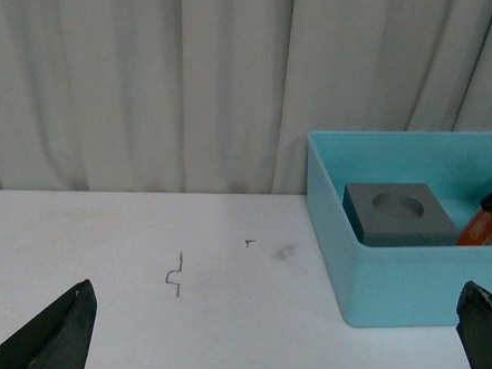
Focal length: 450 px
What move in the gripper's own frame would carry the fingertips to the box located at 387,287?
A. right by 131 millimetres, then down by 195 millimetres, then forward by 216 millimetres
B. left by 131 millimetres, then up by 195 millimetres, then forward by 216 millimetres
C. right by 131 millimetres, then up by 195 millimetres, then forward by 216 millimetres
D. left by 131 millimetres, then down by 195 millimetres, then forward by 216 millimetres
A. right by 131 millimetres, then down by 195 millimetres, then forward by 216 millimetres

